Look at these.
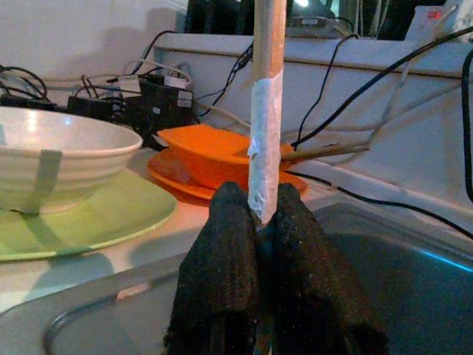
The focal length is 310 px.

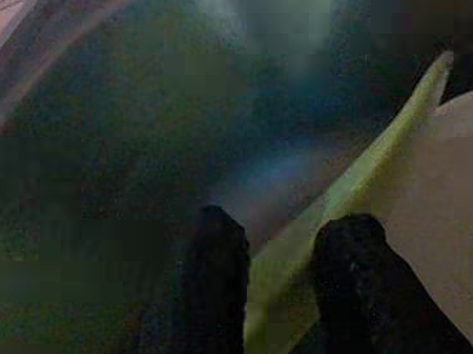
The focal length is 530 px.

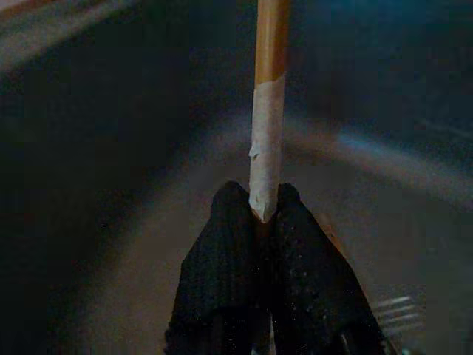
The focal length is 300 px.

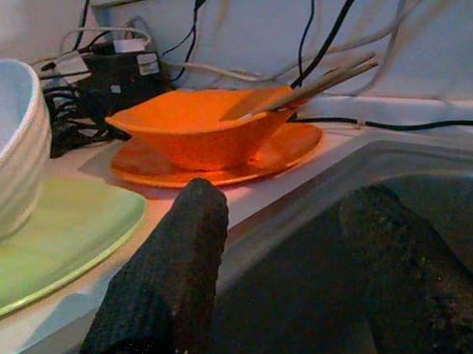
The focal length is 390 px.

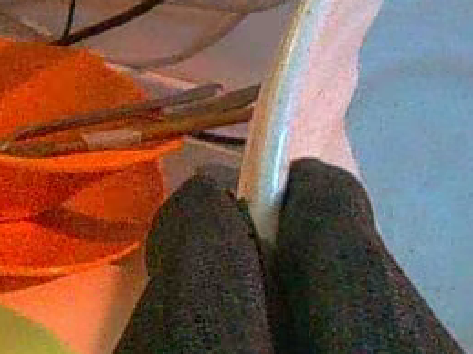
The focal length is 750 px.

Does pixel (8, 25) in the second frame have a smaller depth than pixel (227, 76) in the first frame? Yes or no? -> Yes
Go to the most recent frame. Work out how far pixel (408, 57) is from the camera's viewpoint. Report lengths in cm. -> About 14.5 cm
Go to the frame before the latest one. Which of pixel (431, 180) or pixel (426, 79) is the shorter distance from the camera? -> Pixel (431, 180)
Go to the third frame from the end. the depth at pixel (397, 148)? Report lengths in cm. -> About 30.3 cm
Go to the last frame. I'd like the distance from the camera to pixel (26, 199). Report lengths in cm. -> About 32.7 cm
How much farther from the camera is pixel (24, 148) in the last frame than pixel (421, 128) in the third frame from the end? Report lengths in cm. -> 7.7 cm
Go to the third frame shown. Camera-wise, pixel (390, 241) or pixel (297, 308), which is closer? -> Pixel (297, 308)
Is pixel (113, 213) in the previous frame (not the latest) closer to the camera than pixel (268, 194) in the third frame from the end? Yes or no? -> No
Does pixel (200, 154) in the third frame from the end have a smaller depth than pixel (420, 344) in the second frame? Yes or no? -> No
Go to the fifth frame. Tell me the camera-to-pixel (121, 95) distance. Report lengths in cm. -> About 42.0 cm
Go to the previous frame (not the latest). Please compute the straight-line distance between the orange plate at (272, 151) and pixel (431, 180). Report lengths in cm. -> About 15.1 cm
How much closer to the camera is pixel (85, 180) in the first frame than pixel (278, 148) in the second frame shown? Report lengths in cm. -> 11.3 cm
